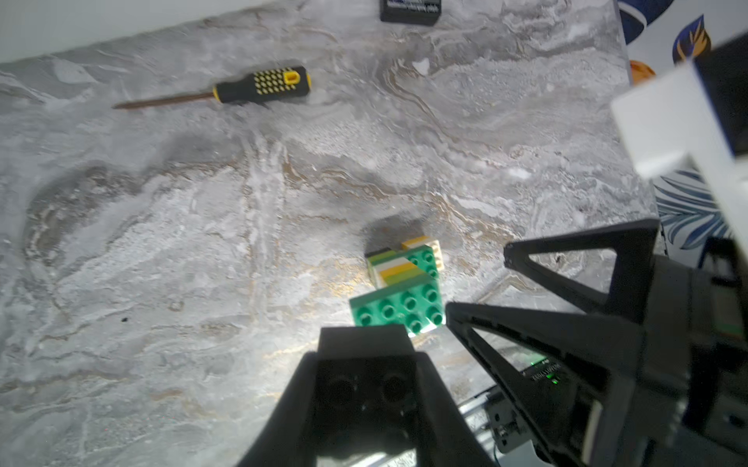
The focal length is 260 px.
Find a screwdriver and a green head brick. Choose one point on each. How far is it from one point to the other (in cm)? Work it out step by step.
Screwdriver: pixel (279, 83), depth ≈ 25.7 cm
Green head brick: pixel (406, 304), depth ≈ 18.1 cm
Difference across the image ≈ 21.4 cm
Depth difference = 25.7 − 18.1 = 7.6 cm
Straight-line distance = √(difference across the image² + depth difference²) = √(21.4² + 7.6²) = 22.7 cm
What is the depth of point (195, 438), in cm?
28.8
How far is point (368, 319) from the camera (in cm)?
17.7
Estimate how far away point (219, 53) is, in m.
0.269
